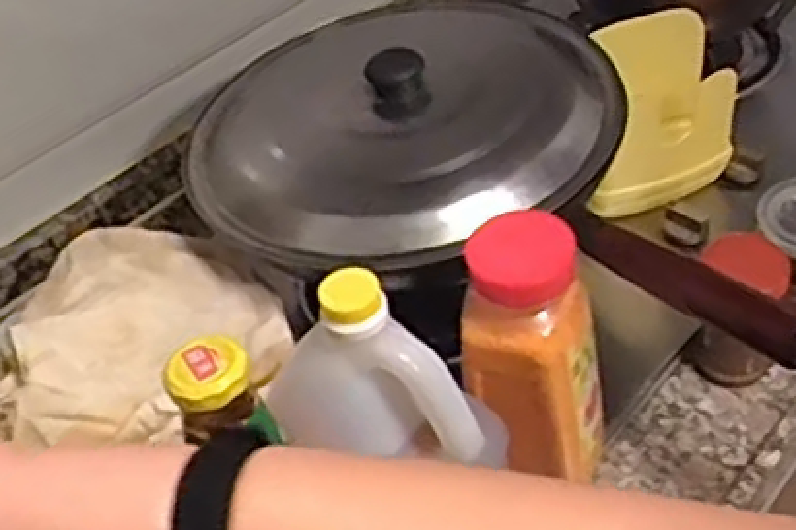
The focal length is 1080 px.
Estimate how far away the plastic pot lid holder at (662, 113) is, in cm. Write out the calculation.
Edges: (662, 10), (662, 205)
Actual span: about 16.3 cm
Apparent span = 205 - 10 = 195 px
Depth = focal length * actual span / apparent span = 1080 * 16.3 / 195 = 90.3 cm
